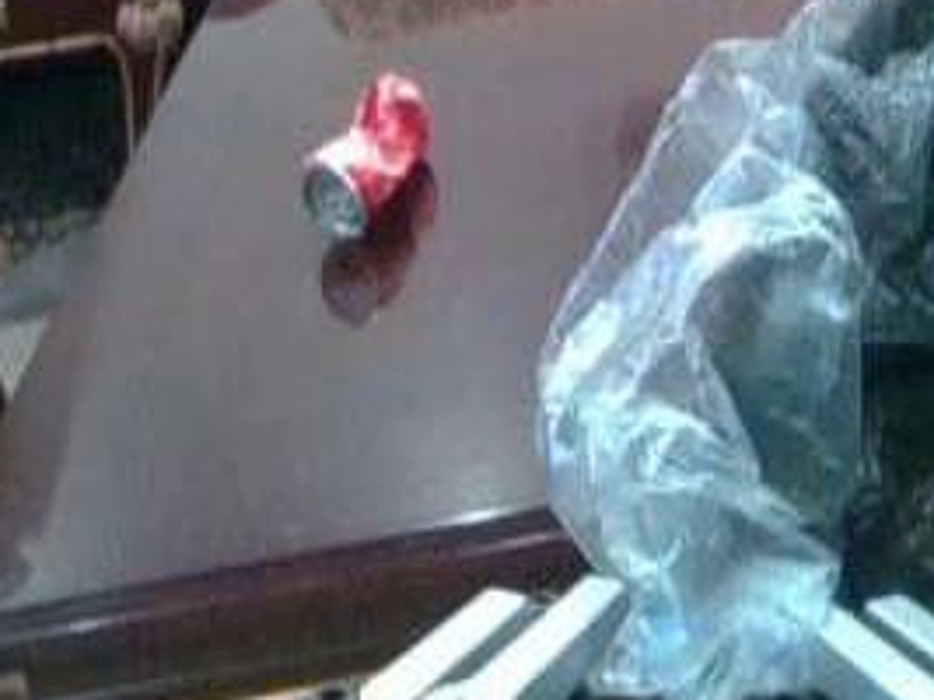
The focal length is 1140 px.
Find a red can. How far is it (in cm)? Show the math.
Location: (365, 166)
Opposite edges: (317, 220), (418, 94)
Size in pixels = √((418 − 317)² + (220 − 94)²) = 161 px
Physical size ≈ 11.8 cm
Depth = focal length × physical size ÷ size in pixels = 1140 × 11.8 ÷ 161 = 83.6 cm
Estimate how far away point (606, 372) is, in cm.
15.4
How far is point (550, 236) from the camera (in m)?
0.823
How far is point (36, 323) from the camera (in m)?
1.790
